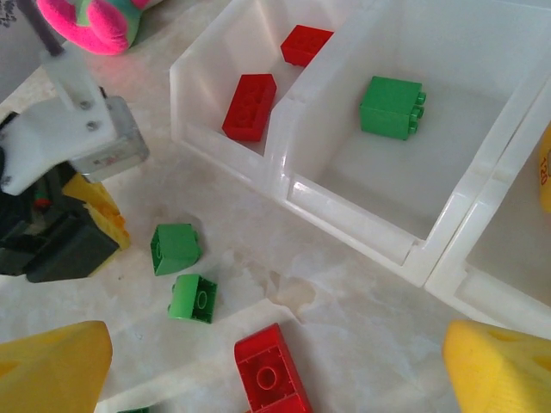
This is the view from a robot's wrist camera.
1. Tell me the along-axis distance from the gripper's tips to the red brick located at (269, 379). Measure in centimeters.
approximately 7.7 centimeters
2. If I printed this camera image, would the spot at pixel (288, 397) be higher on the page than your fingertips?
no
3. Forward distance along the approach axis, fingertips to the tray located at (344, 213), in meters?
approximately 0.128 meters
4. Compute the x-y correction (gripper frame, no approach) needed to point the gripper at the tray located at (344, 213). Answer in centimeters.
right: 4.5 centimeters, down: 2.5 centimeters
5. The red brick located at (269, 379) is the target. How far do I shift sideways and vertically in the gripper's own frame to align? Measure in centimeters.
left: 0.4 centimeters, down: 11.7 centimeters
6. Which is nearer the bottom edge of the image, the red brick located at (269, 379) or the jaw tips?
the red brick located at (269, 379)
